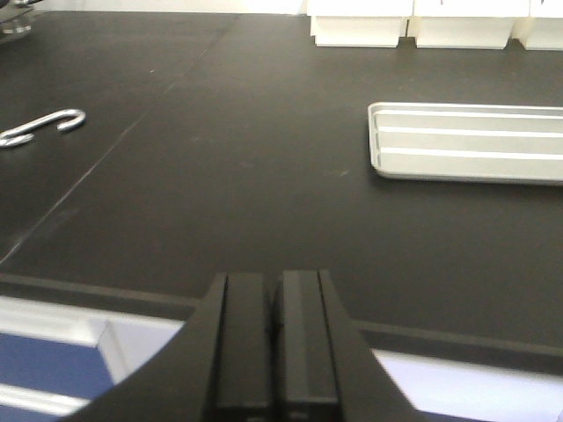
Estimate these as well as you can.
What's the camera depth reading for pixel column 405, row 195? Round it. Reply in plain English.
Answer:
The distance from the camera to pixel column 405, row 195 is 15 inches.
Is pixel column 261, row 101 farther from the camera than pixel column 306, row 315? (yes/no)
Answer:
yes
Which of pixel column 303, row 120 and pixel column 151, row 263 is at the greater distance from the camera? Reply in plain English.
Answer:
Of the pair pixel column 303, row 120 and pixel column 151, row 263, the one farther out is pixel column 303, row 120.
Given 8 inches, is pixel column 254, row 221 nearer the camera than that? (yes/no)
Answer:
no
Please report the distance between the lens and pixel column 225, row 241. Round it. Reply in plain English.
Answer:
The camera sees pixel column 225, row 241 at a depth of 13 inches.
